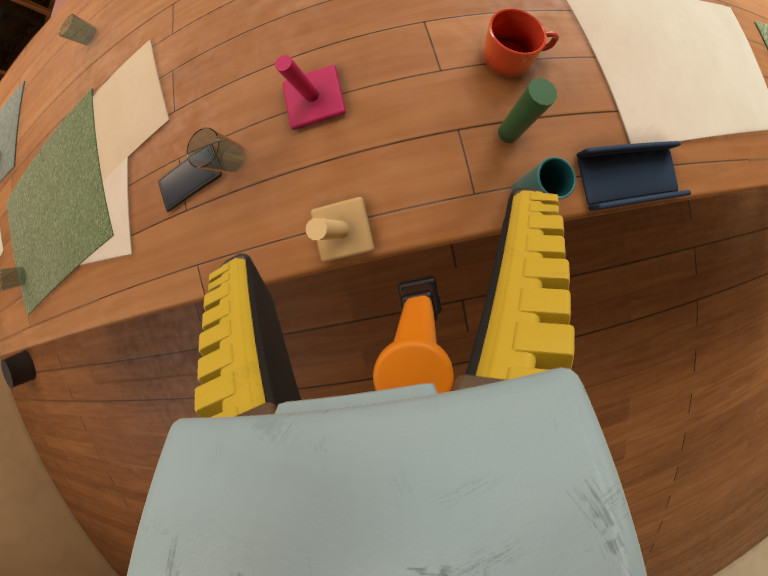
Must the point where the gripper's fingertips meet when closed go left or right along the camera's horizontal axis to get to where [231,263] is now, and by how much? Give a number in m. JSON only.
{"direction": "left", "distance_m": 0.062}

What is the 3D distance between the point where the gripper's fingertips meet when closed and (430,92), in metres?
0.47

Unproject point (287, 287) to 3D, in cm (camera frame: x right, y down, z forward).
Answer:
(-40.4, -0.2, 140.0)

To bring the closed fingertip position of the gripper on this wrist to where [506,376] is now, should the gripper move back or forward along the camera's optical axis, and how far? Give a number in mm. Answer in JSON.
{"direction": "back", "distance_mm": 78}

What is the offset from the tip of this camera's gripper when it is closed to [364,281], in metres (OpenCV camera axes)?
(-0.075, -0.010, 1.218)

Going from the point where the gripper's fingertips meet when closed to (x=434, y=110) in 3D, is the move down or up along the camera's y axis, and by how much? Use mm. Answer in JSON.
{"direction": "up", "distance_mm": 271}

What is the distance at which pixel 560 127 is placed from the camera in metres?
0.48

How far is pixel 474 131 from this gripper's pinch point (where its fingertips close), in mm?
454

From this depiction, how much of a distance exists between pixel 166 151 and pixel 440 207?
0.56 metres

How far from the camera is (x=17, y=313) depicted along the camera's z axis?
73.1 cm

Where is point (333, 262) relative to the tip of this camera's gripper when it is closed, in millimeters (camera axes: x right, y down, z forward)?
(-81, -26, 421)

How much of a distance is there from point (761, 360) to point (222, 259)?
2729 mm

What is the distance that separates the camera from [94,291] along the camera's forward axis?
0.65m

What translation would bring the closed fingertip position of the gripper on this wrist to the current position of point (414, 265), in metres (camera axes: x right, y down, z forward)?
(0.120, -0.071, 1.185)

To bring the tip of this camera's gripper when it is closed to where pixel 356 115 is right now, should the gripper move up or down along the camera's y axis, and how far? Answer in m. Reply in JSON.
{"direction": "up", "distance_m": 0.269}

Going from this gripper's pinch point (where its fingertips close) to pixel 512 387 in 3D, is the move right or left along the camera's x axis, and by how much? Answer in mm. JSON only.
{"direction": "right", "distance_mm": 21}

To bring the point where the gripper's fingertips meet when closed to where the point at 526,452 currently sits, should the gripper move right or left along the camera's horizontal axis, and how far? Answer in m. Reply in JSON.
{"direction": "right", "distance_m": 0.021}

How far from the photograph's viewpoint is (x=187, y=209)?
578 millimetres

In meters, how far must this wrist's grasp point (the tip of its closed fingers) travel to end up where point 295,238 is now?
0.45

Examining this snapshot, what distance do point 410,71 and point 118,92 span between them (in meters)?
0.69
